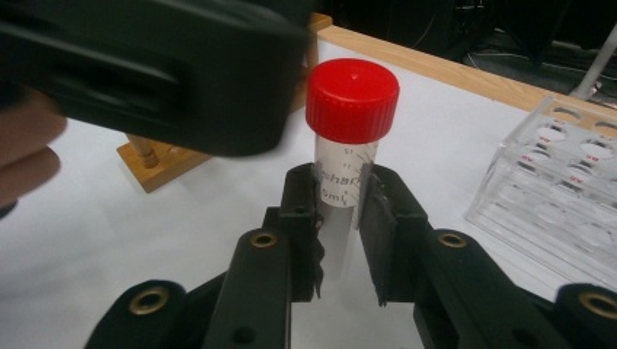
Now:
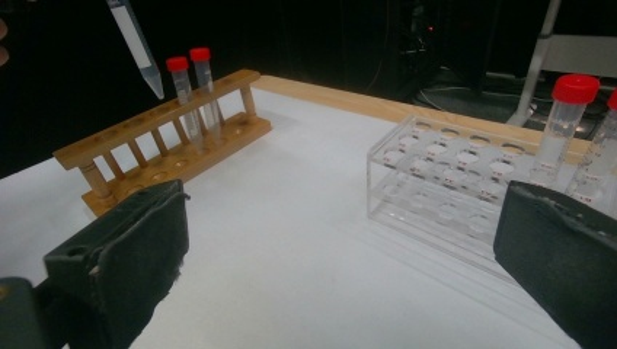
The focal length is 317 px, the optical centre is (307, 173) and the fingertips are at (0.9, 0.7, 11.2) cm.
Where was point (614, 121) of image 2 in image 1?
out of view
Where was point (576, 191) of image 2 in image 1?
out of view
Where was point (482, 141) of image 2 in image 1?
out of view
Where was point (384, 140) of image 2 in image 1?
[519, 130]
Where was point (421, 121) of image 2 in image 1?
[562, 107]
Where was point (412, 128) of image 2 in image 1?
[551, 116]
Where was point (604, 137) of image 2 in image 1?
out of view
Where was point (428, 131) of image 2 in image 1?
[577, 123]
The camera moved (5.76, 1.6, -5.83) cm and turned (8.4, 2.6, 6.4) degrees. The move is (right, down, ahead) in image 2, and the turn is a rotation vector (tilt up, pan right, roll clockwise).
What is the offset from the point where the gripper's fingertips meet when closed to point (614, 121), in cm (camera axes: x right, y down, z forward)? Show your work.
Same point in image 1: out of view, so can't triangulate
Depth: about 18.4 cm
Right of the camera = (x - centre x) * depth / focal length = (614 - 307) * 18.4 / 317 = 17.8 cm
Down from the camera = (y - centre y) * depth / focal length = (121 - 173) * 18.4 / 317 = -3.0 cm
From the fingertips = (right, down, depth) - fingertips = (17.8, -3.0, 18.4) - (0.9, 0.7, 11.2) = (16.9, -3.7, 7.2) cm
Would the fingertips close on that exact spot? no
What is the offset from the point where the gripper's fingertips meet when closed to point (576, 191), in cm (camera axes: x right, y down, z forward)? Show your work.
Same point in image 1: out of view, so can't triangulate
Depth: about 19.4 cm
Right of the camera = (x - centre x) * depth / focal length = (576 - 307) * 19.4 / 317 = 16.5 cm
Down from the camera = (y - centre y) * depth / focal length = (191 - 173) * 19.4 / 317 = 1.1 cm
From the fingertips = (right, down, depth) - fingertips = (16.5, 1.1, 19.4) - (0.9, 0.7, 11.2) = (15.6, 0.4, 8.2) cm
Would the fingertips close on that exact spot? no
